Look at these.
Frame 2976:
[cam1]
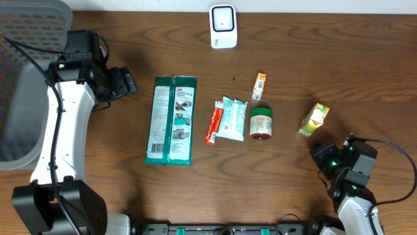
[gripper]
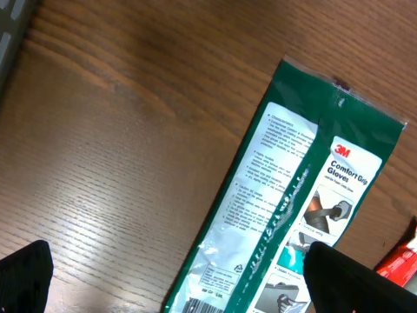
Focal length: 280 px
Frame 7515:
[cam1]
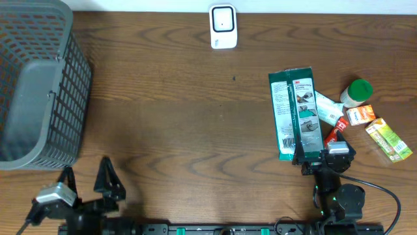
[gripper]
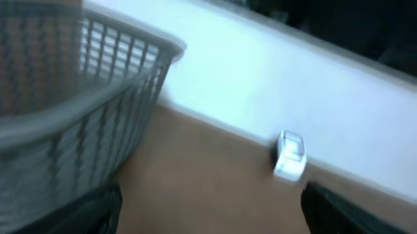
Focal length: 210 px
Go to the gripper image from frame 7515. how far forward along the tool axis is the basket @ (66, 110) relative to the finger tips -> 8.6 centimeters more.
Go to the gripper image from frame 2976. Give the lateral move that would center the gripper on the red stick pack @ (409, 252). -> It's 23.8 centimeters right.
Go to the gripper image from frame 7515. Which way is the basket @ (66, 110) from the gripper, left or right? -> Left.
